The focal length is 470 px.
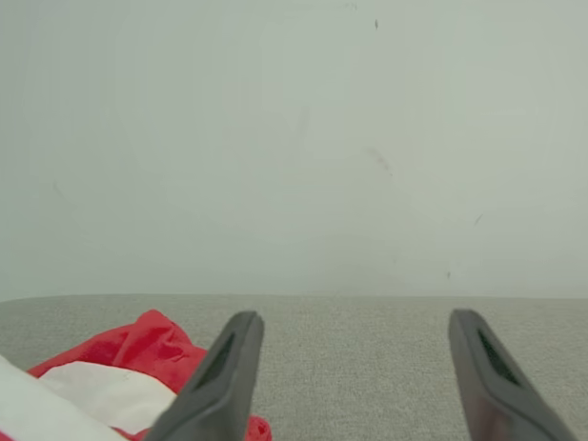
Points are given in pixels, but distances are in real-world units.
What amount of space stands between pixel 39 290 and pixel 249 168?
342 millimetres

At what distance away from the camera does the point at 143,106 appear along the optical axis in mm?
599

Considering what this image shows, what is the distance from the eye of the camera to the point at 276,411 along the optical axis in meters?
0.264

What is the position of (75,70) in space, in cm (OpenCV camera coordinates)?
(-25.1, -17.2, 58.2)

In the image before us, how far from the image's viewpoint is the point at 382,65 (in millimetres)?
588

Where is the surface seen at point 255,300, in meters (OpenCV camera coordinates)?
(-0.033, 0.072, 0.416)

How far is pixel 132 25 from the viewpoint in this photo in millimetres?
567

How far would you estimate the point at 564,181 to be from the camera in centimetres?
64.8

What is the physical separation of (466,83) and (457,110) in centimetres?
3.5

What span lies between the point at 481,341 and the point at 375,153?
558 mm

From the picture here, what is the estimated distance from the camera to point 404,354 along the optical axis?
0.321 m

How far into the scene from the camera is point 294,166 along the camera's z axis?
2.069 feet

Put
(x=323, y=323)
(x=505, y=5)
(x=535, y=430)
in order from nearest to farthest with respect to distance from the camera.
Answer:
1. (x=535, y=430)
2. (x=323, y=323)
3. (x=505, y=5)

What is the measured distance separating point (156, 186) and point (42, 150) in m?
0.139

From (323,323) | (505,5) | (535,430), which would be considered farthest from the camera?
(505,5)

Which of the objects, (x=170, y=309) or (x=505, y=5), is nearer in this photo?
(x=170, y=309)

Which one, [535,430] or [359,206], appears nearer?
[535,430]

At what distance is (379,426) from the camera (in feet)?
0.828

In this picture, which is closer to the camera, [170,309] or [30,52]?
[170,309]

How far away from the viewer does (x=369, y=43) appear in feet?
1.901

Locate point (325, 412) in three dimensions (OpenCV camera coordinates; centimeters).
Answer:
(1.8, 11.2, 26.4)

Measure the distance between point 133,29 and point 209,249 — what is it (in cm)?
28.4

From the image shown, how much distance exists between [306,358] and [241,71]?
39.0cm
